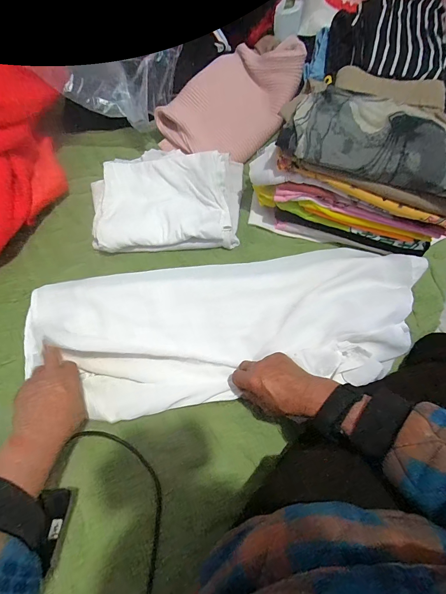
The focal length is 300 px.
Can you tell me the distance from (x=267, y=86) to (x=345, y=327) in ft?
1.629

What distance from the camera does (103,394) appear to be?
1.408 ft

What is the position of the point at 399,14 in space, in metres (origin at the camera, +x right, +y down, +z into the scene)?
(0.294, -0.470, 0.483)

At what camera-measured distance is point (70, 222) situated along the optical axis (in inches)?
22.02

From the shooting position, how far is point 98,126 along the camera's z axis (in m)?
0.635

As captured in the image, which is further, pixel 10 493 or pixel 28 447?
pixel 28 447

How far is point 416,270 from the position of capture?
47.8cm

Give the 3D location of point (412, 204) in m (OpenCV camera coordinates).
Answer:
(0.262, -0.128, 0.402)

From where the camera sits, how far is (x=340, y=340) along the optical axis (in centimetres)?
43.8

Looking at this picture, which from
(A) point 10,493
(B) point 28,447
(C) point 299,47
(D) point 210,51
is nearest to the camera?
(A) point 10,493

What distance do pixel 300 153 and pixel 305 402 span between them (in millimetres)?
318

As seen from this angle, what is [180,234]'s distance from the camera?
0.506 metres

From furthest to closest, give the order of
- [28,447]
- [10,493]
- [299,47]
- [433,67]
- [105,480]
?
1. [299,47]
2. [433,67]
3. [105,480]
4. [28,447]
5. [10,493]

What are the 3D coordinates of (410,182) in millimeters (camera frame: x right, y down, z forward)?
(245, -150, 381)

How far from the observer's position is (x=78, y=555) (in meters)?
0.371

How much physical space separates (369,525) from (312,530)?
0.152ft

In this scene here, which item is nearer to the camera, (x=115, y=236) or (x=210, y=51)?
(x=115, y=236)

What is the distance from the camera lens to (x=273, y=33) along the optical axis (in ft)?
2.272

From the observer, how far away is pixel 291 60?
55.5 cm

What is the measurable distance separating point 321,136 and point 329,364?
31.4 centimetres

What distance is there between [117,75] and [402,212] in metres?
0.538

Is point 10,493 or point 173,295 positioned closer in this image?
point 10,493

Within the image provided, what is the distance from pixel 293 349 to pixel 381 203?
24.7cm
